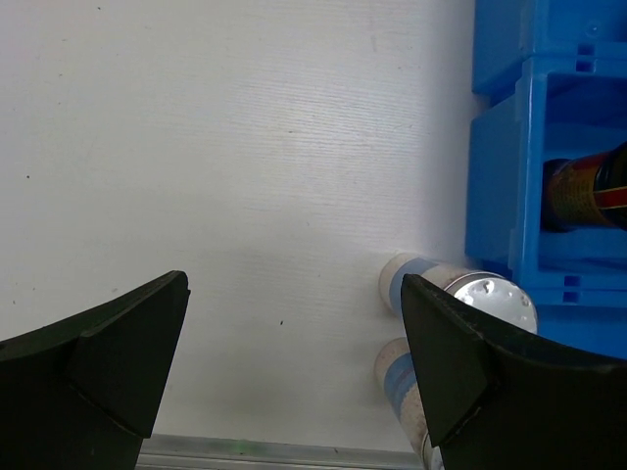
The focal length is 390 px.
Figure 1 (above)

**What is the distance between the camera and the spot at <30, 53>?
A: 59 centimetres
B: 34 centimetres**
B

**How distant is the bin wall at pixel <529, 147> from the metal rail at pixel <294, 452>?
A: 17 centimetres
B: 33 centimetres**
B

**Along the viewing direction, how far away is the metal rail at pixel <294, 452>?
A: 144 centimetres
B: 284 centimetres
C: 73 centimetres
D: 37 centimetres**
D

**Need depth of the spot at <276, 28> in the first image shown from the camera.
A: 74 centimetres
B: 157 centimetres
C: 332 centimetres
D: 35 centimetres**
D

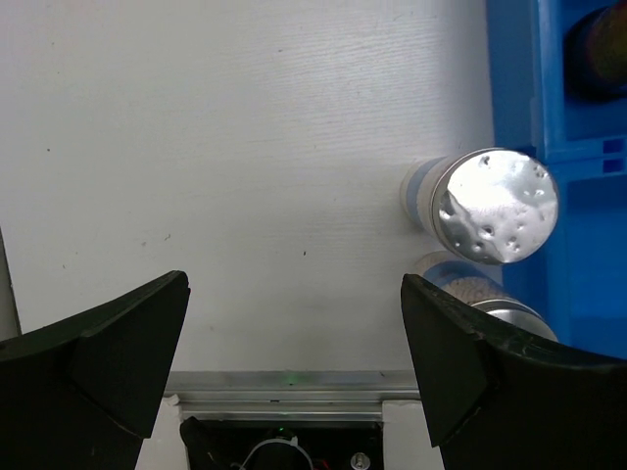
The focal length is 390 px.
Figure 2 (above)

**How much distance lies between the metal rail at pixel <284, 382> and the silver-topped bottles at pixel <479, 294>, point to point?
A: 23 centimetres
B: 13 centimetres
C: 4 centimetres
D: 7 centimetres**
A

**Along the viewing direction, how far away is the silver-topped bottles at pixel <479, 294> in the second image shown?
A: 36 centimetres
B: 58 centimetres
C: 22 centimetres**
C

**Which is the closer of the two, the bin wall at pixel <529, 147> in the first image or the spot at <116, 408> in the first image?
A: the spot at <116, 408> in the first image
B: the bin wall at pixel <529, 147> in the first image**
A

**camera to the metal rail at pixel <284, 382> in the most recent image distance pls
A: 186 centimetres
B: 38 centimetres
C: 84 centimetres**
B

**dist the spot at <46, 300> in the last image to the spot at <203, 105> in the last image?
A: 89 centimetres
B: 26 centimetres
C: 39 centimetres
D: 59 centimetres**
B

